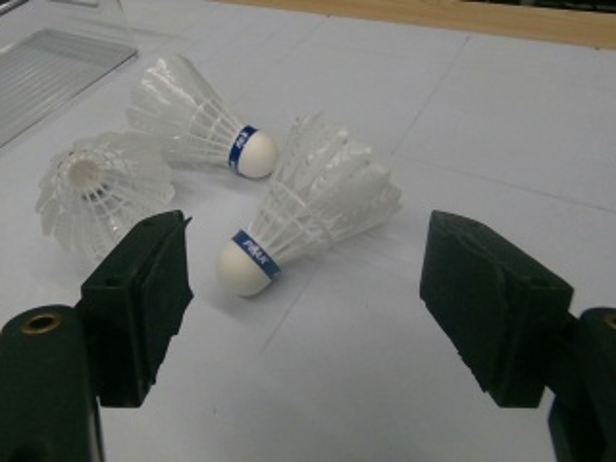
Prompt: Is the spot at x=301, y=68 more distant from the camera than 100mm?
Response: Yep

Prompt: Is the spot at x=359, y=24 at a shallower depth than the spot at x=137, y=364?
Response: Nope

Prompt: Which is closest to the camera between the spot at x=199, y=205 and the spot at x=501, y=285?
Response: The spot at x=501, y=285

Prompt: How far away does the spot at x=551, y=310 sit from the point where this was shot?
Response: 72mm

